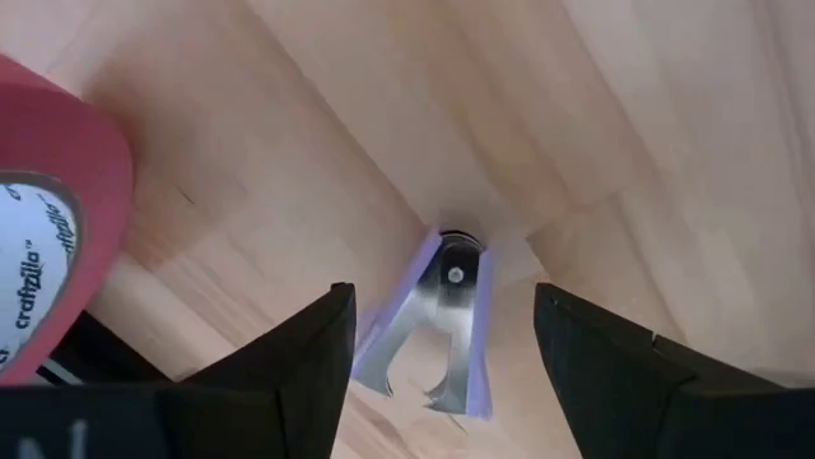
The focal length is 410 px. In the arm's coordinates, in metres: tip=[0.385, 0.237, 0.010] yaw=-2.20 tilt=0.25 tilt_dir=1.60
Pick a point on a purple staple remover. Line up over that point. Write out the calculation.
Purple staple remover: at (442, 295)
Going straight down, the gripper lands at: (450, 299)
Gap right in the picture ≈ -0.002 m
Gap up in the picture ≈ 0.001 m
Picture right, in the arm's axes = (cos(yaw), sin(yaw)) = (cos(-2.20), sin(-2.20)) = (-0.589, -0.808)
Picture up, in the arm's axes = (-sin(yaw), cos(yaw)) = (0.808, -0.589)
Move = gap right × picture right + gap up × picture up = -0.002 × (-0.589, -0.808) + 0.001 × (0.808, -0.589) = (0.002, 0.001) m
Goal = tip + move = (0.385, 0.237) + (0.002, 0.001) = (0.387, 0.238) m
Distance to move = √(0.002² + 0.001²) = 0.002 m
Lined up before moving (within 0.02 m)? 0.002 < 0.02, so yes
